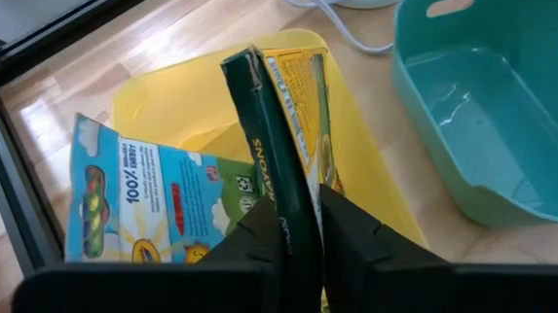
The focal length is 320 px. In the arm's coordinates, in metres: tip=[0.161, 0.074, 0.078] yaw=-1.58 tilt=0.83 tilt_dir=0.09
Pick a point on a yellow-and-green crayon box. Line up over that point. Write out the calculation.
Yellow-and-green crayon box: pixel (283, 129)
Going straight down, the gripper lands at: (300, 195)
Offset right in the picture ≈ -0.003 m
Offset up in the picture ≈ 0.002 m
Picture right, in the arm's axes = (cos(yaw), sin(yaw)) = (cos(-1.58), sin(-1.58)) = (-0.009, -1.000)
Picture up, in the arm's axes = (-sin(yaw), cos(yaw)) = (1.000, -0.009)
Move = offset right * picture right + offset up * picture up = -0.003 * (-0.009, -1.000) + 0.002 * (1.000, -0.009) = (0.002, 0.003) m
Goal = tip + move = (0.161, 0.074) + (0.002, 0.003) = (0.163, 0.077) m
Distance to move = sqrt(0.002^2 + 0.003^2) = 0.004 m
Already lined up (within 0.02 m)? 0.004 < 0.02, so yes
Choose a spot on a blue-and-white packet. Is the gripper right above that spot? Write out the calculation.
Blue-and-white packet: pixel (142, 205)
Going straight down, the gripper lands at: (300, 195)
Offset right in the picture ≈ -0.069 m
Offset up in the picture ≈ 0.004 m
Picture right, in the arm's axes = (cos(yaw), sin(yaw)) = (cos(-1.58), sin(-1.58)) = (-0.009, -1.000)
Picture up, in the arm's axes = (-sin(yaw), cos(yaw)) = (1.000, -0.009)
Move = offset right * picture right + offset up * picture up = -0.069 * (-0.009, -1.000) + 0.004 * (1.000, -0.009) = (0.005, 0.069) m
Goal = tip + move = (0.161, 0.074) + (0.005, 0.069) = (0.166, 0.143) m
Distance to move = sqrt(0.005^2 + 0.069^2) = 0.069 m
Lined up (within 0.02 m)? 0.069 >= 0.02, so no
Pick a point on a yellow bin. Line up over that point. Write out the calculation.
Yellow bin: pixel (181, 109)
Going straight down, the gripper lands at: (300, 195)
Offset right in the picture ≈ -0.091 m
Offset up in the picture ≈ 0.100 m
Picture right, in the arm's axes = (cos(yaw), sin(yaw)) = (cos(-1.58), sin(-1.58)) = (-0.009, -1.000)
Picture up, in the arm's axes = (-sin(yaw), cos(yaw)) = (1.000, -0.009)
Move = offset right * picture right + offset up * picture up = -0.091 * (-0.009, -1.000) + 0.100 * (1.000, -0.009) = (0.101, 0.090) m
Goal = tip + move = (0.161, 0.074) + (0.101, 0.090) = (0.262, 0.164) m
Distance to move = sqrt(0.101^2 + 0.090^2) = 0.135 m
Already lined up (within 0.02 m)? 0.135 >= 0.02, so no
